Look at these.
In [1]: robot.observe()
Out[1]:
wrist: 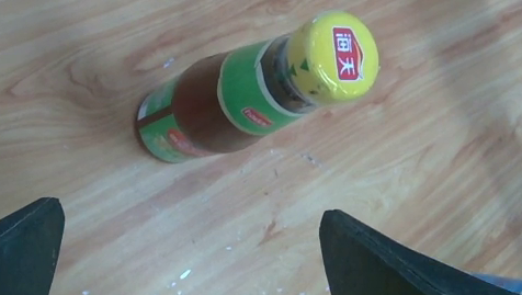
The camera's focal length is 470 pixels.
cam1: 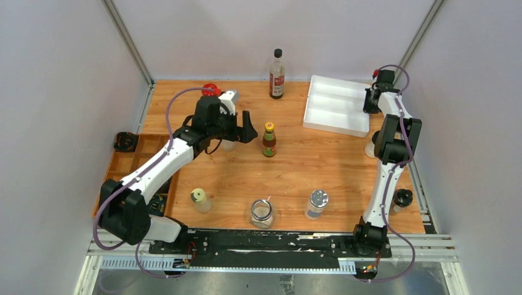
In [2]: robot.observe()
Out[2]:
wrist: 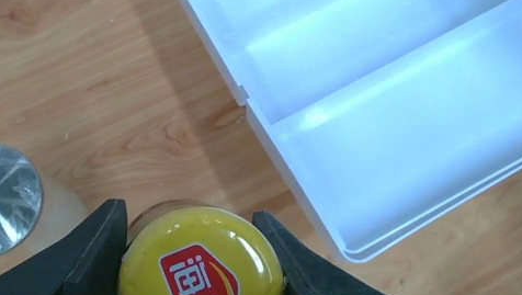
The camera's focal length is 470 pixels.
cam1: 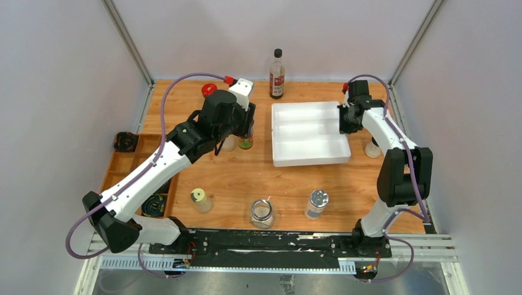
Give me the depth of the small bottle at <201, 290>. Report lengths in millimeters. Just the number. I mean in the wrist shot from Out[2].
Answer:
91
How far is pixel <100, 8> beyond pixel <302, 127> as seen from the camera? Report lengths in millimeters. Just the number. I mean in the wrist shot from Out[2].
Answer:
92
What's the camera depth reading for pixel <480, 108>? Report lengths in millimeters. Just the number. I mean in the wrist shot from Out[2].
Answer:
384
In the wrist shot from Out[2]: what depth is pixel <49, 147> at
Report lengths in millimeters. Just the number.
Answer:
422
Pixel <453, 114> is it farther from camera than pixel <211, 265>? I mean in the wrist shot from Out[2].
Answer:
Yes.
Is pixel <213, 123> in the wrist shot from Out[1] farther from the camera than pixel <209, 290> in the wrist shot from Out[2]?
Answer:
Yes.
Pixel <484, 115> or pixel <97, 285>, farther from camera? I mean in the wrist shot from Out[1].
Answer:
pixel <484, 115>
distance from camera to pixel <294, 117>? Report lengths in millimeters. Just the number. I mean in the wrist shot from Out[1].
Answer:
200
